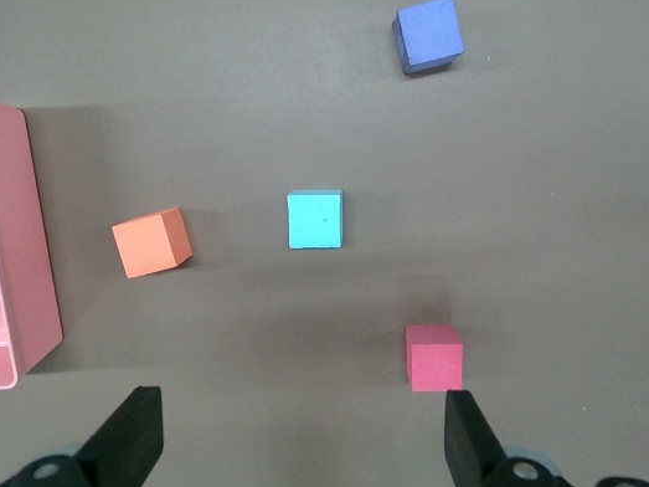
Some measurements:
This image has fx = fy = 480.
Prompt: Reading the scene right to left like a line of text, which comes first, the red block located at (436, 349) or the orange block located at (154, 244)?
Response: the red block

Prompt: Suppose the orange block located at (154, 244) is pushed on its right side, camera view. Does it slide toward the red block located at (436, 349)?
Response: no

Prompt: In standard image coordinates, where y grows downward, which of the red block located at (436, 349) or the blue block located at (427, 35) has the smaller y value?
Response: the blue block

